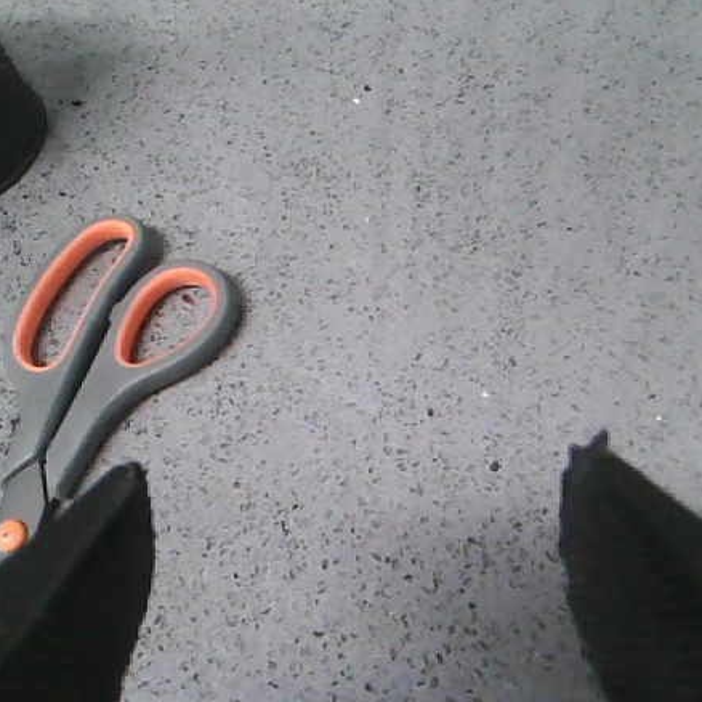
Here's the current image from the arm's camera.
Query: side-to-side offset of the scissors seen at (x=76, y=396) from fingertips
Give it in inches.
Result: left by 3.8 in
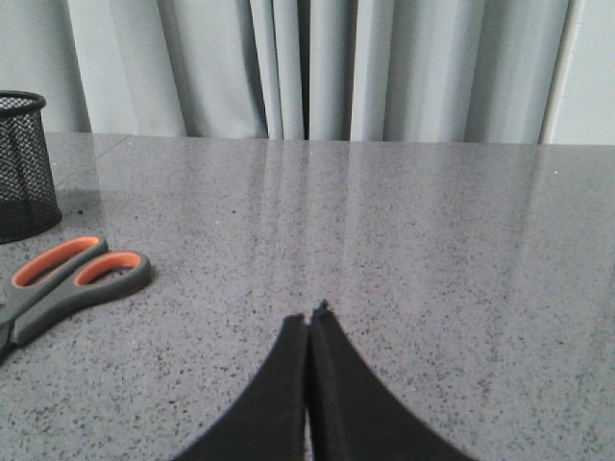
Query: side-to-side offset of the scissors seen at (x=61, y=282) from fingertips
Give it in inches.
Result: left by 5.9 in
